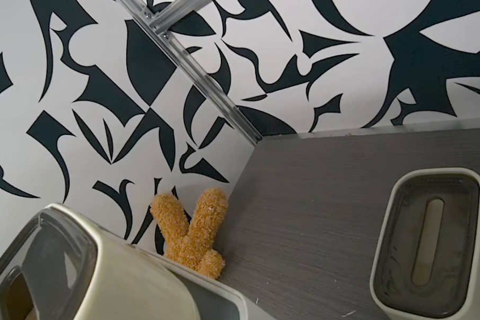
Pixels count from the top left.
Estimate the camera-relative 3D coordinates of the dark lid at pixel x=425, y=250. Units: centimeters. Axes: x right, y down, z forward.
24.4, 11.7, 44.8

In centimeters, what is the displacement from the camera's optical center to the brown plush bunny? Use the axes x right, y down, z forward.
-9.6, 18.3, 79.2

